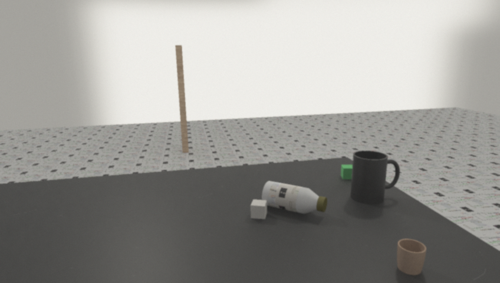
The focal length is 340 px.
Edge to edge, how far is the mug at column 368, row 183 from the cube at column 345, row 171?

~8cm

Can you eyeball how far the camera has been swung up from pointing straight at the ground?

~76 degrees

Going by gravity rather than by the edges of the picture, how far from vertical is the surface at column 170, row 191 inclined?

~90 degrees

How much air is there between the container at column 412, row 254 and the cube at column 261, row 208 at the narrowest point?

~25cm

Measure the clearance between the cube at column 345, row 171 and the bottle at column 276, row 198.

~20cm

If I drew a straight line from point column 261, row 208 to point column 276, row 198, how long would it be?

~4cm

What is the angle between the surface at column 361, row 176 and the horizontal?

~90 degrees

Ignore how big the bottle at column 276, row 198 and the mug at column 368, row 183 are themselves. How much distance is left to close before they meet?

~10cm

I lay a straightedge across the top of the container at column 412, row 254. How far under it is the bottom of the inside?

~3cm

